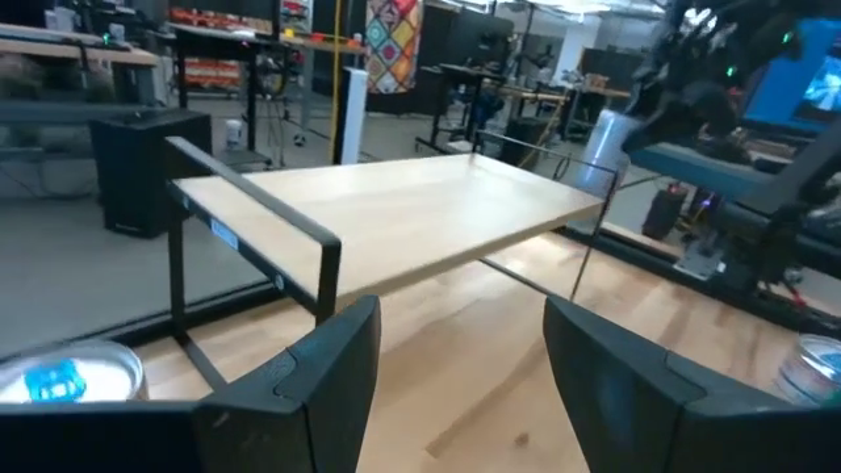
For a person standing where the camera is and facing the same way, which hand, right or left, is nearer to the blue pull-tab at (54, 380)?
Left.
If this image were split down the middle into two tiles, which tile would lack the blue pull-tab, right or left?
Right.
